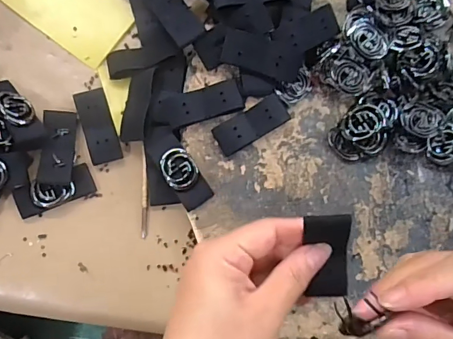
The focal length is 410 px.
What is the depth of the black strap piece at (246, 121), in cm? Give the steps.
Edge pixels: (217, 144), (285, 104)
Real size ≈ 6.3 cm
Apparent size = √((285 − 217)² + (144 − 104)²) = 79 px
Depth = focal length × real size ÷ apparent size = 410 × 6.3 ÷ 79 = 32.7 cm
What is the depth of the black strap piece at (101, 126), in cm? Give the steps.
Edge pixels: (87, 90), (109, 163)
Real size ≈ 6.2 cm
Apparent size = √((109 − 87)² + (163 − 90)²) = 76 px
Depth = focal length × real size ÷ apparent size = 410 × 6.2 ÷ 76 = 33.4 cm
